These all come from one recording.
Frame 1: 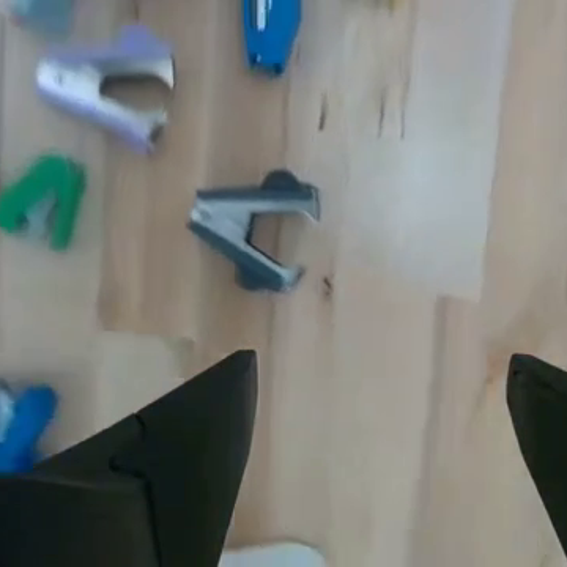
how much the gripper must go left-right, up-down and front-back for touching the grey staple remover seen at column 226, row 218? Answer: Left 0.058 metres, up 0.007 metres, forward 0.115 metres
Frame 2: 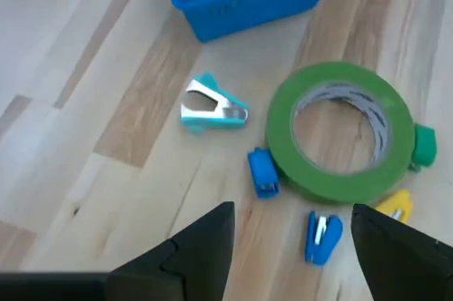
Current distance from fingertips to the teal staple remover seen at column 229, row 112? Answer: About 0.158 metres
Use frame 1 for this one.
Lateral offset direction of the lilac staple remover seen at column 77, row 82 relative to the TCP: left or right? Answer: Left
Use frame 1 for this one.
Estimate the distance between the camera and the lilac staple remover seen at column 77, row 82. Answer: About 0.207 metres
